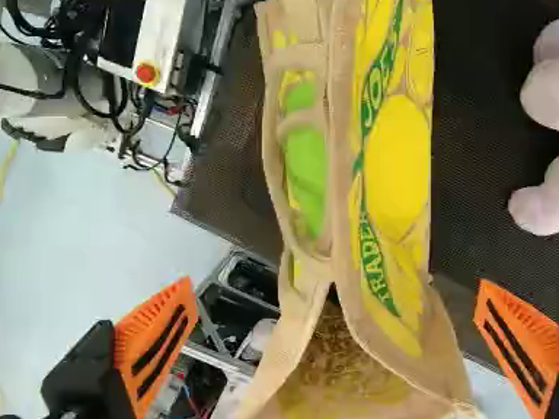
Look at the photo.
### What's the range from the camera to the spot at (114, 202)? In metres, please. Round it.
1.34 m.

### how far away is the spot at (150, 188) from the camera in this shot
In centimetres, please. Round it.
130 cm.

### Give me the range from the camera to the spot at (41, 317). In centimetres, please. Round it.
154 cm.

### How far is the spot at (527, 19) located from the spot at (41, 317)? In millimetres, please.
1820 mm.

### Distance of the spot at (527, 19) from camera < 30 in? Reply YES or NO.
YES.

